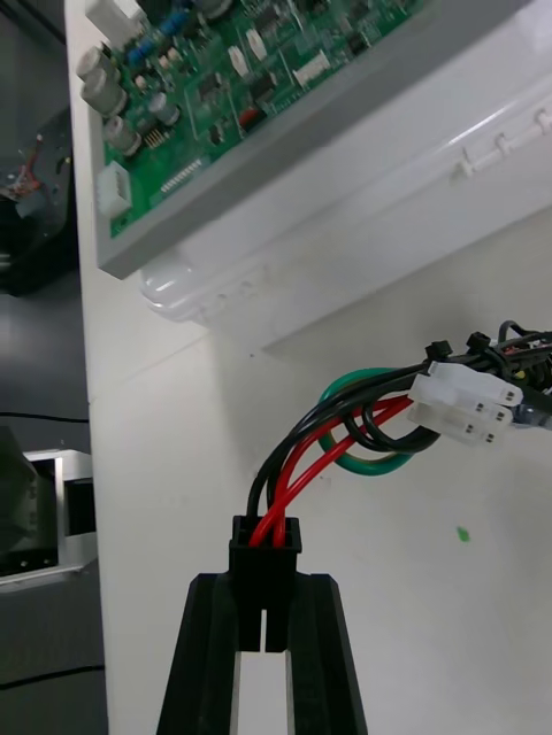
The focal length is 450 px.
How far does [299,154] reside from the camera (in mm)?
172

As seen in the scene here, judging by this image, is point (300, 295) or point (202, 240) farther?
point (300, 295)

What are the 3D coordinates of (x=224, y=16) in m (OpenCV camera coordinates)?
(-0.020, -0.161, 0.204)

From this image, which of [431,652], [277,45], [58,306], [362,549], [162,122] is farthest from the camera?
[58,306]

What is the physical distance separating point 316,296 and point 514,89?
0.145 meters

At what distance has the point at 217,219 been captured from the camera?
0.205 metres

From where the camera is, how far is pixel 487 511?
0.238 m

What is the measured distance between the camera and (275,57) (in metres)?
0.178

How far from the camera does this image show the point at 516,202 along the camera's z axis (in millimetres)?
246

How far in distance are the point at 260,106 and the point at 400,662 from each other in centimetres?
27.7

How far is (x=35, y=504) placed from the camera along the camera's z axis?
0.621 metres

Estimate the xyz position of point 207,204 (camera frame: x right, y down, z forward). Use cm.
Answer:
(-2.6, -6.8, 18.6)

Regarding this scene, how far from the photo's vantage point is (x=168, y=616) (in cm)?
31.4

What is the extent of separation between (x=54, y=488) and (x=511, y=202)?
697 mm

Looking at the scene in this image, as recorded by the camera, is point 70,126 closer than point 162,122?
No

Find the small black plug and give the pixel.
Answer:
(265, 550)

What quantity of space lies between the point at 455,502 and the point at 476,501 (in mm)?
11

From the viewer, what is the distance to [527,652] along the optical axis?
0.213 meters
